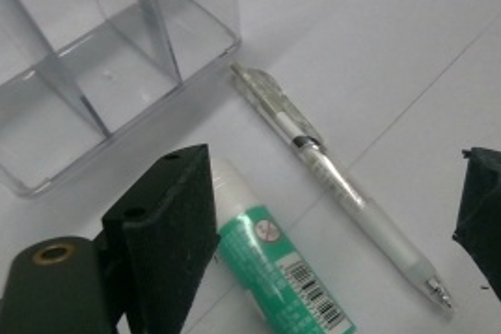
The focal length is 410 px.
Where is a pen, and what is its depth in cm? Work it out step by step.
Location: (345, 189)
Opposite edges: (239, 66), (451, 306)
Size in pixels = sqrt((451 - 239)**2 + (306 - 66)**2) = 320 px
Real size ~ 14.4 cm
Depth = focal length * real size / size in pixels = 410 * 14.4 / 320 = 18.4 cm
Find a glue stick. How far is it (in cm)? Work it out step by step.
Location: (289, 288)
Opposite edges: (253, 297), (306, 261)
Size in pixels = sqrt((306 - 253)**2 + (297 - 261)**2) = 64 px
Real size ~ 2.2 cm
Depth = focal length * real size / size in pixels = 410 * 2.2 / 64 = 14.1 cm
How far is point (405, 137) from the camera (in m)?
0.194
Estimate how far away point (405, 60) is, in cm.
21.2
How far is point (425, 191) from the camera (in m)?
0.184
